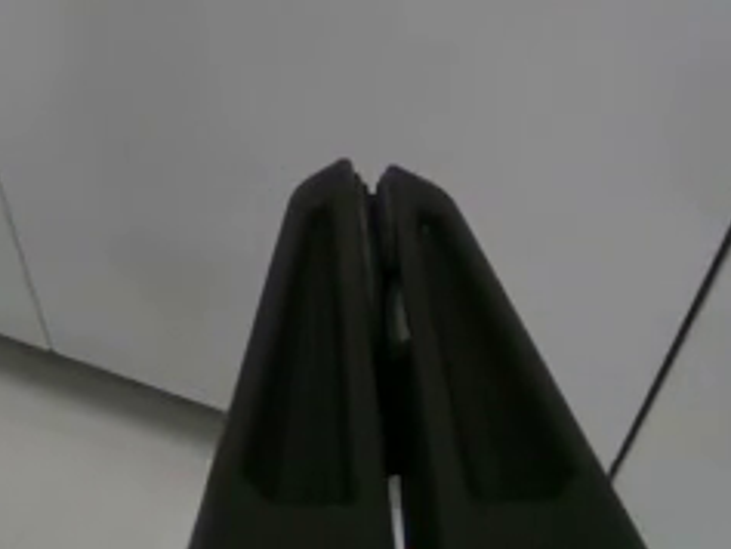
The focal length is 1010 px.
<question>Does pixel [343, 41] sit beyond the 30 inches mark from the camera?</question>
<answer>No.</answer>
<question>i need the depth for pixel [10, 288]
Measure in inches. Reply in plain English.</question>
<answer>Pixel [10, 288] appears at a camera distance of 27.1 inches.</answer>
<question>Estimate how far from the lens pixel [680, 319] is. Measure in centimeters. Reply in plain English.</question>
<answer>The camera is separated from pixel [680, 319] by 48.9 centimeters.</answer>
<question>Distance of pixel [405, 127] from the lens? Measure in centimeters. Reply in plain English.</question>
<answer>Pixel [405, 127] appears at a camera distance of 45.7 centimeters.</answer>
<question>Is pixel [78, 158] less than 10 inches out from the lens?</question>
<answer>No.</answer>
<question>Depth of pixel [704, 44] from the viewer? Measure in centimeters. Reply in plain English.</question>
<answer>Pixel [704, 44] is at a depth of 37.3 centimeters.</answer>
